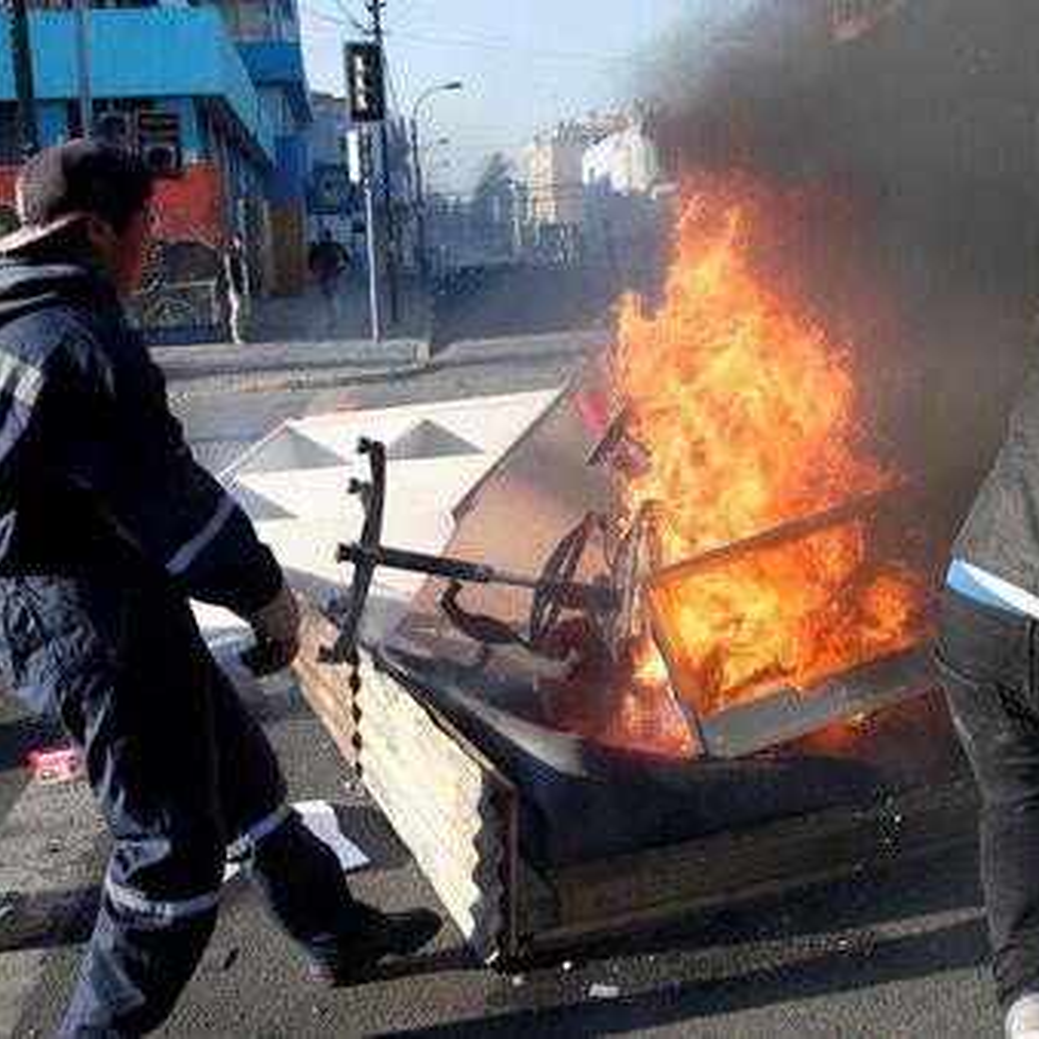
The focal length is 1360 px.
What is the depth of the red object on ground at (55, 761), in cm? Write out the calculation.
Opposite edges: (30, 768), (82, 758)
True span ≈ 19.1 cm
Span in pixels = sqrt((82 - 30)^2 + (768 - 758)^2) = 53 px
Distance = focal length * true span / span in pixels = 1360 * 19.1 / 53 = 490.1 cm
